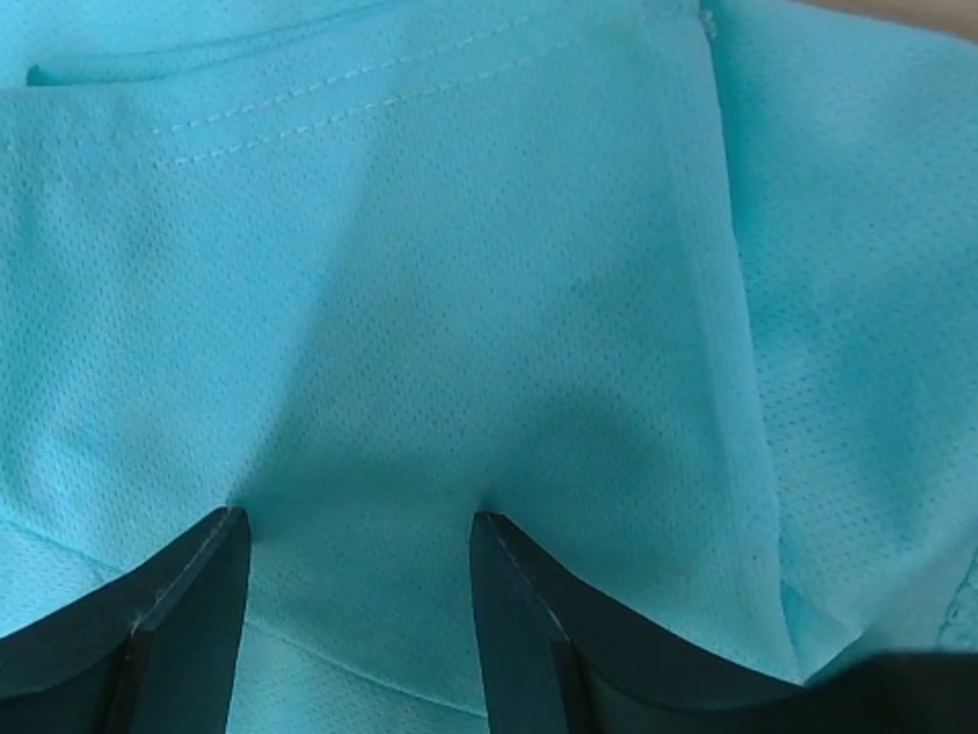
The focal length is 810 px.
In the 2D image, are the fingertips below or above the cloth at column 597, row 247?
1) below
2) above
1
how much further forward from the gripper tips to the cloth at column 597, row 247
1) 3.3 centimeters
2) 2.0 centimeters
1
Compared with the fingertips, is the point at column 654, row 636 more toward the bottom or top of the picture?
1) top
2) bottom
2
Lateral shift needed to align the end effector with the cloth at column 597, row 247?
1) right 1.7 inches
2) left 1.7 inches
1
